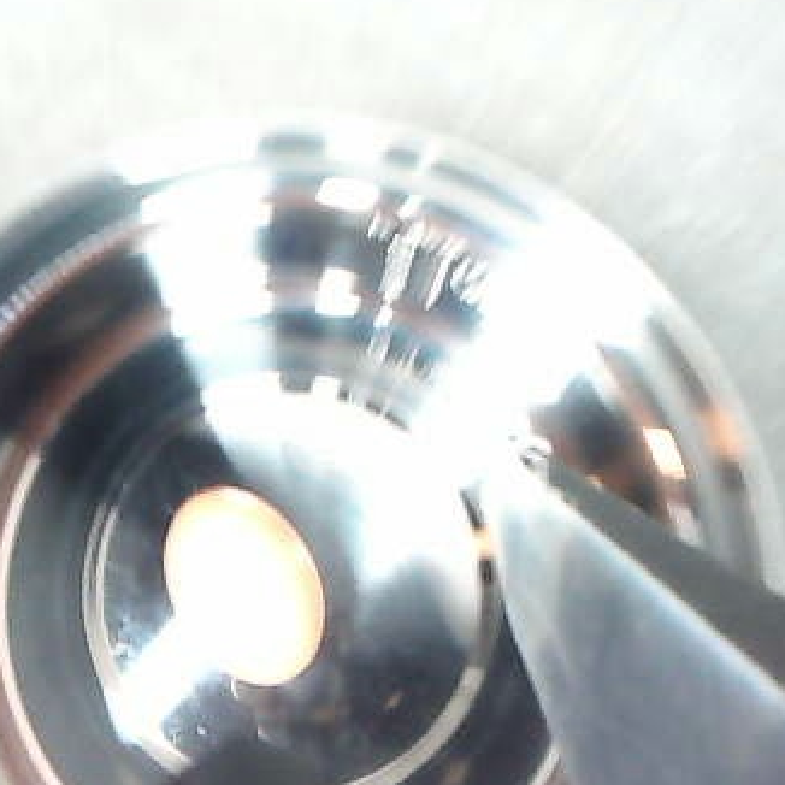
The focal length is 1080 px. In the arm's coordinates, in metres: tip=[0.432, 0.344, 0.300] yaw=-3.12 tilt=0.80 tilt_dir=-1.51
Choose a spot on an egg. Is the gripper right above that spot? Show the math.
Egg: pixel (244, 581)
Spot straight below the gripper: (257, 635)
Gap right in the image ≈ -0.005 m
Gap up in the image ≈ 0.017 m
Image right, in the arm's axes = (cos(yaw), sin(yaw)) = (cos(-3.12), sin(-3.12)) = (-1.000, -0.022)
Image up, in the arm's axes = (-sin(yaw), cos(yaw)) = (0.022, -1.000)
Move = gap right × image right + gap up × image up = -0.005 × (-1.000, -0.022) + 0.017 × (0.022, -1.000) = (0.005, -0.017) m
New position = tip + move = (0.432, 0.344) + (0.005, -0.017) = (0.437, 0.327) m
Length of the move = √(0.005² + (-0.017)²) = 0.018 m
Lined up (within 0.02 m)? 0.018 < 0.02, so yes
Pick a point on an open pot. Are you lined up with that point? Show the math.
Open pot: pixel (340, 473)
Spot straight below the gripper: (257, 635)
Gap right in the image ≈ 0.028 m
Gap up in the image ≈ 0.051 m
Image right, in the arm's axes = (cos(yaw), sin(yaw)) = (cos(-3.12), sin(-3.12)) = (-1.000, -0.022)
Image up, in the arm's axes = (-sin(yaw), cos(yaw)) = (0.022, -1.000)
Move = gap right × image right + gap up × image up = 0.028 × (-1.000, -0.022) + 0.051 × (0.022, -1.000) = (-0.027, -0.052) m
New position = tip + move = (0.432, 0.344) + (-0.027, -0.052) = (0.405, 0.292) m
Length of the move = √((-0.027)² + (-0.052)²) = 0.059 m
Lined up (within 0.02 m)? 0.059 ≥ 0.02, so no
